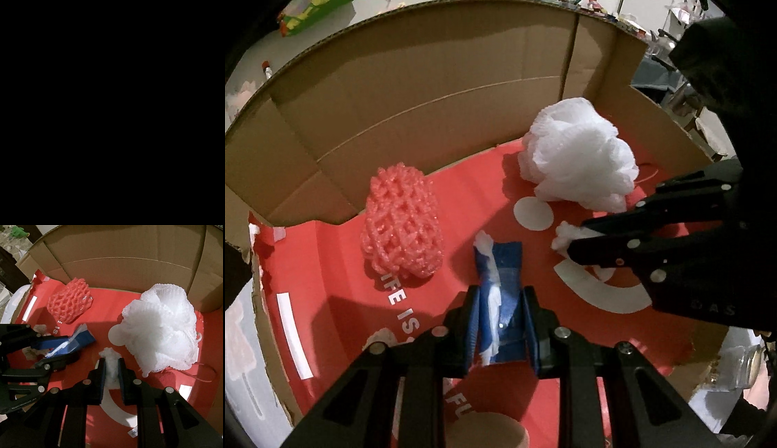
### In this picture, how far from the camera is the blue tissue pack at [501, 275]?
11.8 centimetres

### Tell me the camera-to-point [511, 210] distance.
15.9 centimetres

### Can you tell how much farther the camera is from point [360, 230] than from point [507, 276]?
2.8 centimetres

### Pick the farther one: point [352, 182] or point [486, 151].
Point [486, 151]

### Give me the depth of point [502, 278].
11.7 centimetres

